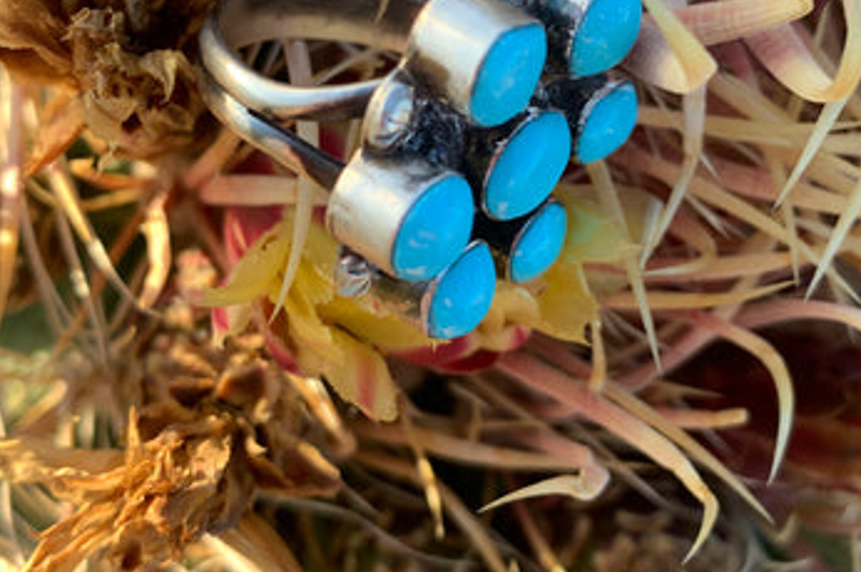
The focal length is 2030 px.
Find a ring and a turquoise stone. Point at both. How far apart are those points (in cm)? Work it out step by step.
Ring: at (439, 123), depth ≈ 12.1 cm
Turquoise stone: at (528, 165), depth ≈ 12.3 cm
Gap across the image ≈ 0.6 cm
Depth gap = 12.3 − 12.1 = 0.2 cm
Distance = √(gap across the image² + depth gap²) = √(0.6² + 0.2²) = 0.6 cm
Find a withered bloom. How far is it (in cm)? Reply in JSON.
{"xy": [167, 468], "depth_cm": 13.8}
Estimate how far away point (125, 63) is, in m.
0.128
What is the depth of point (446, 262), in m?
0.121
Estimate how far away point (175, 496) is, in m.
0.138
